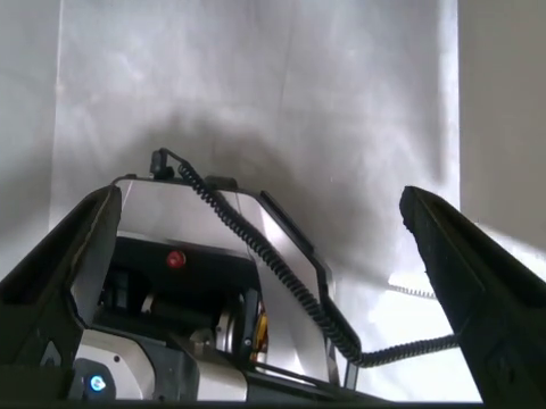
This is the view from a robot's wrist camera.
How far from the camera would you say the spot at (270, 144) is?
75.8 cm
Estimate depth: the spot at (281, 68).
73.7 cm
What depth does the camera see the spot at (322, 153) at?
73.7 cm
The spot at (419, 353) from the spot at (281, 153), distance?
46.0 cm
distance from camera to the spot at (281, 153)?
75.4 cm
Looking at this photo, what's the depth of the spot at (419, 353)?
72.4 cm
